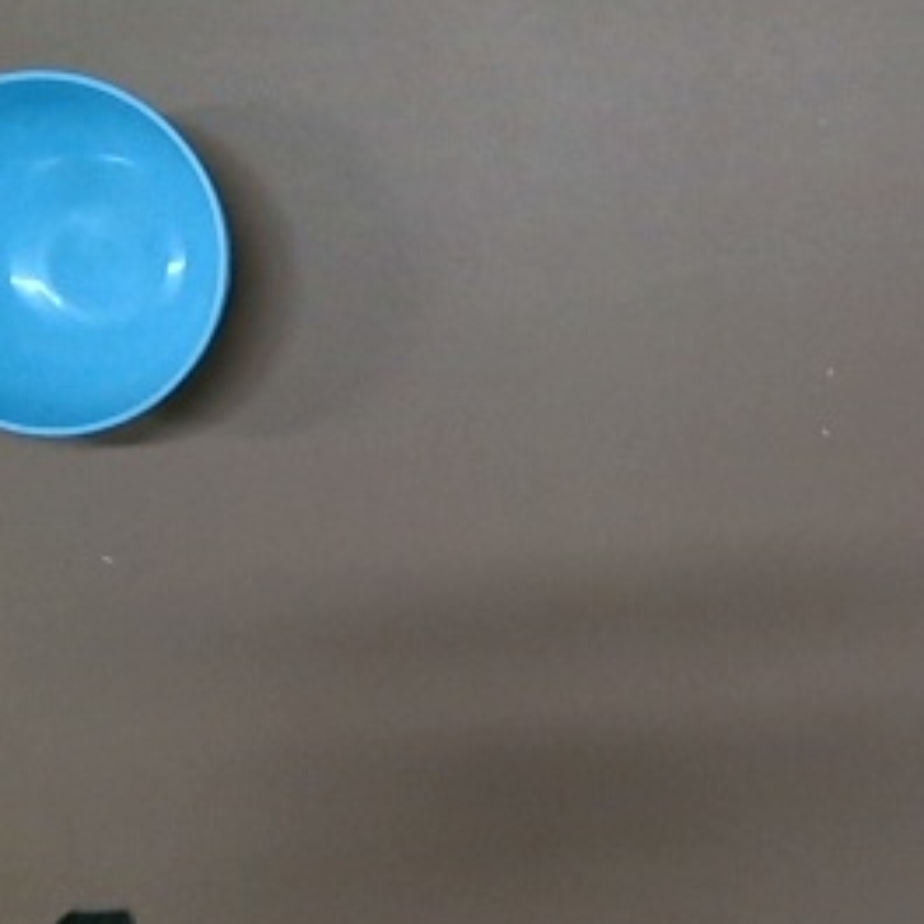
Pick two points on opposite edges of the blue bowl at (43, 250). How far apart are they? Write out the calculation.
Physical span ~ 13.7 cm
Edge pixels: (49, 71), (49, 435)
Apparent span = 435 - 71 = 364 px
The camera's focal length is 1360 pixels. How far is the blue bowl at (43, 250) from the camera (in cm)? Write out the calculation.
Distance = focal length * physical span / apparent span = 1360 * 13.7 / 364 = 51.2 cm
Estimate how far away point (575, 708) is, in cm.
56.5
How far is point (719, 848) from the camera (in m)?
0.570
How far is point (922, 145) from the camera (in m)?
0.545
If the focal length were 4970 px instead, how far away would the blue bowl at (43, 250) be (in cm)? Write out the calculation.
Distance = focal length * physical span / apparent span = 4970 * 13.7 / 364 = 187.1 cm
